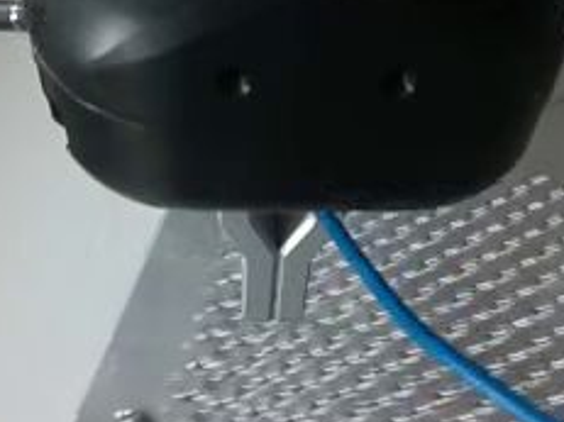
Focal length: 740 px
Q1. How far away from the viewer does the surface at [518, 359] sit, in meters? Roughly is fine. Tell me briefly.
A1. The surface at [518, 359] appears at a camera distance of 0.39 m.

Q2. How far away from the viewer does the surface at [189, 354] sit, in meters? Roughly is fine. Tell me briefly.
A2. The surface at [189, 354] appears at a camera distance of 0.42 m.

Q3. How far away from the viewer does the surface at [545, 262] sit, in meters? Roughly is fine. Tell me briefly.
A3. The surface at [545, 262] appears at a camera distance of 0.42 m.

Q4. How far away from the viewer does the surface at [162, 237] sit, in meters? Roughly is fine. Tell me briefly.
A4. The surface at [162, 237] appears at a camera distance of 0.48 m.

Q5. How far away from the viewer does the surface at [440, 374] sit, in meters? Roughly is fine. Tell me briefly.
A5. The surface at [440, 374] appears at a camera distance of 0.39 m.

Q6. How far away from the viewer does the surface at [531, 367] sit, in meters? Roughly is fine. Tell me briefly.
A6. The surface at [531, 367] appears at a camera distance of 0.38 m.

